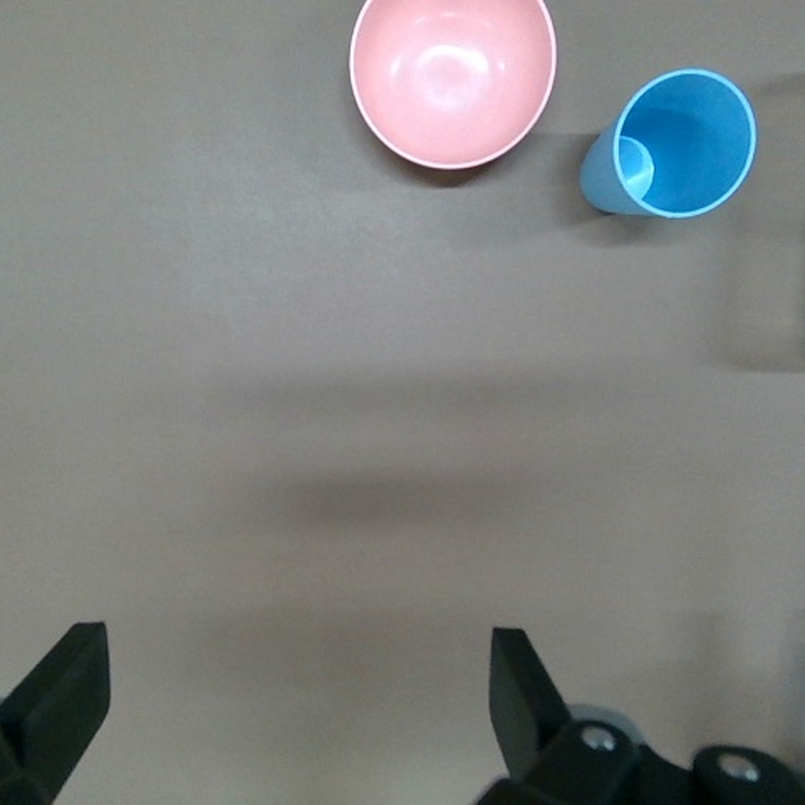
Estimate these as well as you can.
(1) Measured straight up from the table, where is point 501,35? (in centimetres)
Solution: Around 2.7 cm
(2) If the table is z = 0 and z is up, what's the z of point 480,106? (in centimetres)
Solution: Around 1.8 cm
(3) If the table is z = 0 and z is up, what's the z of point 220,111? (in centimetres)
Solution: Around 0.0 cm
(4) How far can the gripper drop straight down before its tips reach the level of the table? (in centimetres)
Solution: Around 35.9 cm
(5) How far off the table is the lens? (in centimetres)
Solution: Around 50.9 cm
